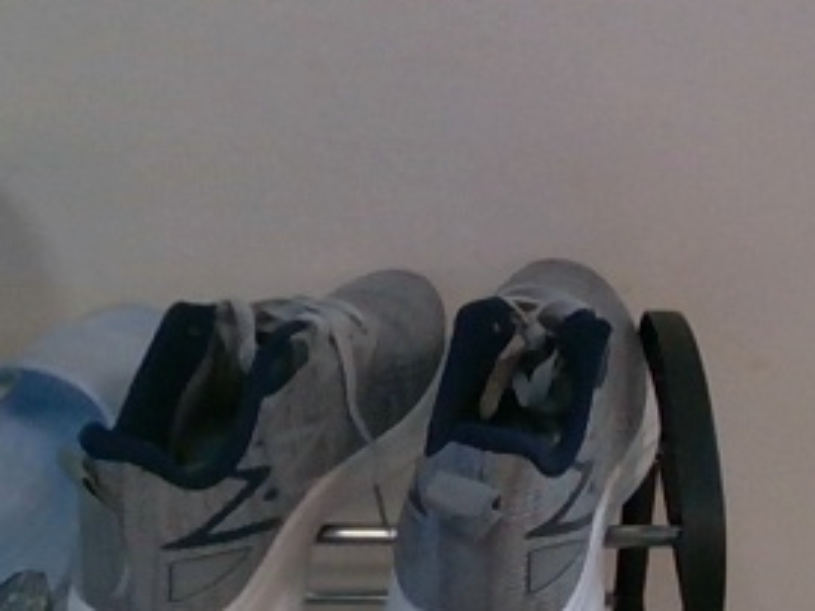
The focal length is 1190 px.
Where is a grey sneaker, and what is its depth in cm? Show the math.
Pixel: (268, 410)
Opposite edges: (124, 399), (315, 530)
Span in the image = sqrt((315 - 124)^2 + (530 - 399)^2) = 232 px
Physical span ≈ 9.3 cm
Depth = focal length * physical span / span in the image = 1190 * 9.3 / 232 = 47.7 cm
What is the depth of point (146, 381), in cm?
44.7
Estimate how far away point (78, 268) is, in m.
0.637
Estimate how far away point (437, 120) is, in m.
0.586
